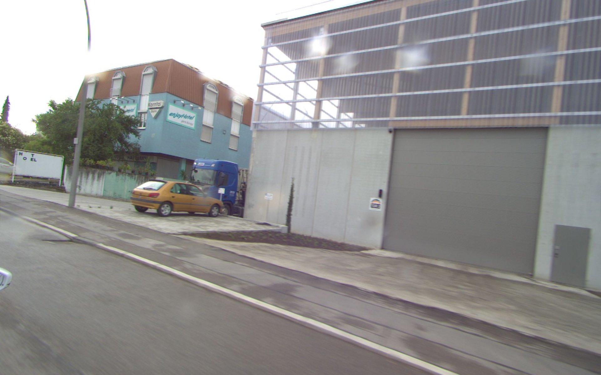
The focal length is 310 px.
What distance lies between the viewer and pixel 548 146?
1244cm

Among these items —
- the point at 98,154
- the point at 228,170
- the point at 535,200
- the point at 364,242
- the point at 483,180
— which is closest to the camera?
the point at 535,200

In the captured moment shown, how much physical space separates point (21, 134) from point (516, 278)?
44497 mm

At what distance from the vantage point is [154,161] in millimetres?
28137

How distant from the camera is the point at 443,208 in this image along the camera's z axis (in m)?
14.5

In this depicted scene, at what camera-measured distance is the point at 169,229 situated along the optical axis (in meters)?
9.42

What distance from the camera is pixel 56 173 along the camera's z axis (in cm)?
1895

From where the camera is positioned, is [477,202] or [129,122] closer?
[477,202]

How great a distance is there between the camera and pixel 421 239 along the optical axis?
14.9m

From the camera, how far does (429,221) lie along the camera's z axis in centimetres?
1479

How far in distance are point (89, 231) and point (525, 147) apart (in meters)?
16.0

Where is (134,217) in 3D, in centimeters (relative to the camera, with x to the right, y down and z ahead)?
(-603, 73, 1110)

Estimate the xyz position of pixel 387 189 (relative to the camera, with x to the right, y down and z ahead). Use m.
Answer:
(4.32, -0.29, 15.65)

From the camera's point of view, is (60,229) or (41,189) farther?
(41,189)

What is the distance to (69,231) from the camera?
7532mm

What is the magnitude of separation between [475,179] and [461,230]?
2323 mm

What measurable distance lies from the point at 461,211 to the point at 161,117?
2291cm

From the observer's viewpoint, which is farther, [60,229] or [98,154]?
[98,154]

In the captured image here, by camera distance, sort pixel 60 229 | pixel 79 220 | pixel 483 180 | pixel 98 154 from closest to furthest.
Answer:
pixel 60 229 < pixel 79 220 < pixel 483 180 < pixel 98 154

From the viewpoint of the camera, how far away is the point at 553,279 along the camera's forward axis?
12066 millimetres

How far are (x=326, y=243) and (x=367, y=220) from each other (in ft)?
7.84

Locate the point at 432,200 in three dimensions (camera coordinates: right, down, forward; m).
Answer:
(6.26, 0.22, 14.79)

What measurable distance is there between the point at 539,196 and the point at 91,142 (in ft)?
85.6
